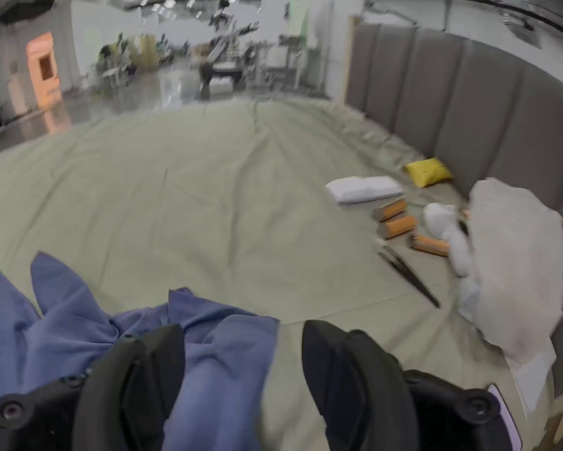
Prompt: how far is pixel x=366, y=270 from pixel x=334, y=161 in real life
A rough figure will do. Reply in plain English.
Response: They're about 0.24 meters apart.

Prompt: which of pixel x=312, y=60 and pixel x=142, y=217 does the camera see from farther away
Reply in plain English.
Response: It would be pixel x=312, y=60.

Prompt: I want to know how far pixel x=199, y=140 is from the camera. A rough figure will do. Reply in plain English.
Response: Pixel x=199, y=140 sits about 0.46 meters away.

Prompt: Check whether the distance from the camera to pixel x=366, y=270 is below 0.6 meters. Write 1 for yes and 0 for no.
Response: 1

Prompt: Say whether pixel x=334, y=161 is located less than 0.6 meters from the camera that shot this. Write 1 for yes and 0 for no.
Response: 1

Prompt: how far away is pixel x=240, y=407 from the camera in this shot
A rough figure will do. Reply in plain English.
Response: Close to 0.14 meters.

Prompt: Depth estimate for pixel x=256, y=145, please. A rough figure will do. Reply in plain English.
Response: 0.45 meters from the camera.

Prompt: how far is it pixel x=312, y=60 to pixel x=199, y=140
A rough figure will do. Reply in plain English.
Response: Best guess: 3.59 meters.

